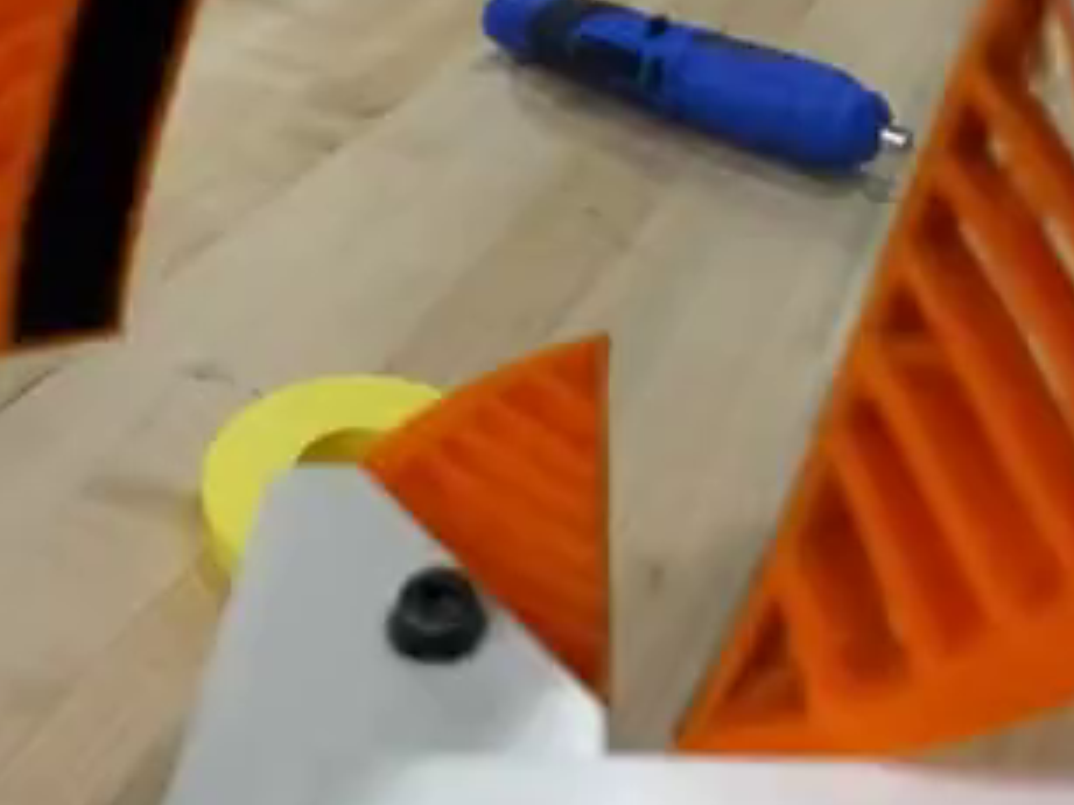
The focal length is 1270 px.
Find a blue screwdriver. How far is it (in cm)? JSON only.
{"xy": [760, 96], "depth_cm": 56.8}
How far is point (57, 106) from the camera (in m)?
0.17
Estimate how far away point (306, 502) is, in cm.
11.8
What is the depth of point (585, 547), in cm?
12.2
